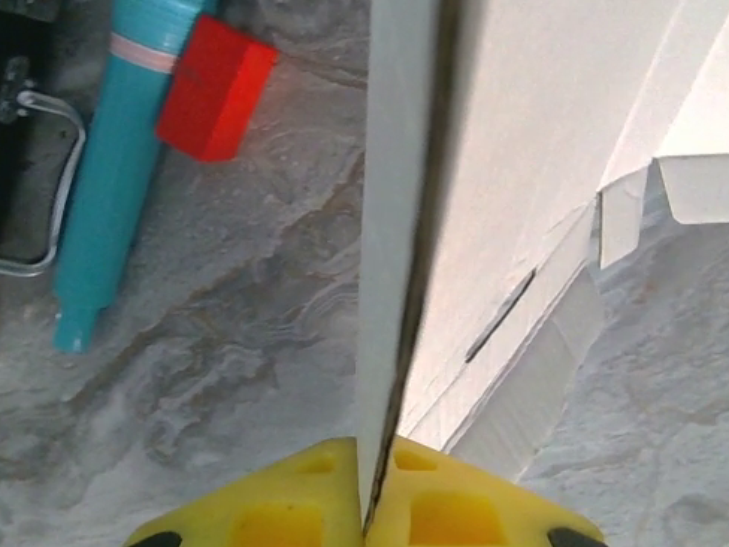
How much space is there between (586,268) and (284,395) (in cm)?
16.6

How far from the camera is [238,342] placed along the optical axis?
0.317 meters

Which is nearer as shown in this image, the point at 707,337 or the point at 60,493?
the point at 707,337

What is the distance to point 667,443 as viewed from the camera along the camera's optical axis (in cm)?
26.9

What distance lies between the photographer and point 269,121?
0.940 feet

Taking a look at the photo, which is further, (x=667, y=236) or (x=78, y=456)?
(x=78, y=456)

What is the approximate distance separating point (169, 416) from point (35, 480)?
120 mm

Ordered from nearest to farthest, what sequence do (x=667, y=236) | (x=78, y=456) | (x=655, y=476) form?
(x=667, y=236), (x=655, y=476), (x=78, y=456)

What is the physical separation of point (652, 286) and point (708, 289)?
22mm

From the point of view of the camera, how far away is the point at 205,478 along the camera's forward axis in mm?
341

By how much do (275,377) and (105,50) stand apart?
0.643 ft

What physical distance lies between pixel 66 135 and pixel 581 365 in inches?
11.63

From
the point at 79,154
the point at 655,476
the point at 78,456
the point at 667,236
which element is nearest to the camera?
the point at 667,236

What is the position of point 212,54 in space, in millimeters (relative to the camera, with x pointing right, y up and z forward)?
(-68, 97, 255)

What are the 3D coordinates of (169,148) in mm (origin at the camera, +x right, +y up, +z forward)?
(-103, 66, 304)

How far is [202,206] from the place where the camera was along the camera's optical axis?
12.04 inches

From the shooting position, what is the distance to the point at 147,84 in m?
0.263

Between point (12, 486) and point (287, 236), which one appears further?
point (12, 486)

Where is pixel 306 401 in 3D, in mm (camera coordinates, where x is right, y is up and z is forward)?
(-31, -67, 313)

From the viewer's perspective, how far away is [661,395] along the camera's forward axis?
26.5 centimetres

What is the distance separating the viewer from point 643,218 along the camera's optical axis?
252 millimetres

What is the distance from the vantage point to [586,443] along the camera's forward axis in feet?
0.914

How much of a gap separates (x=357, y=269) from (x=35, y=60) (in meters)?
0.200
